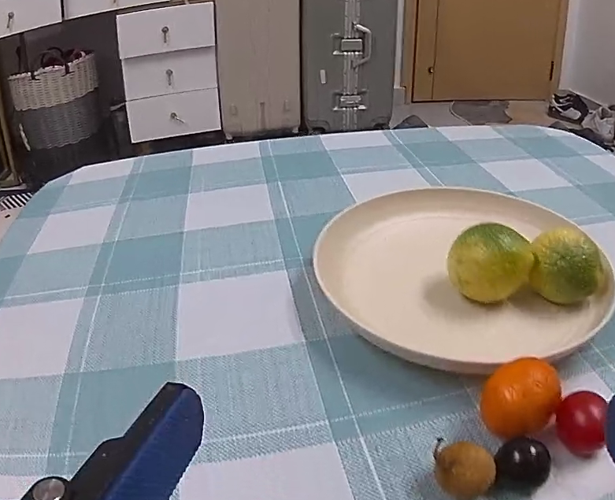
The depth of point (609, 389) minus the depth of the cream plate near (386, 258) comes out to -0.13m.
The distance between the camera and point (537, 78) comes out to 2.93m.
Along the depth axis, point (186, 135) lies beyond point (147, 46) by 0.24m.
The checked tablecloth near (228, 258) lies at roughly 0.42m from the camera.
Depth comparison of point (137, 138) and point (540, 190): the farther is point (137, 138).
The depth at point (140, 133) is 1.71m.
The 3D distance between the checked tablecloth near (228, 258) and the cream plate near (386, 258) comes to 0.14m.
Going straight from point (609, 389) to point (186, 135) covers 1.74m.
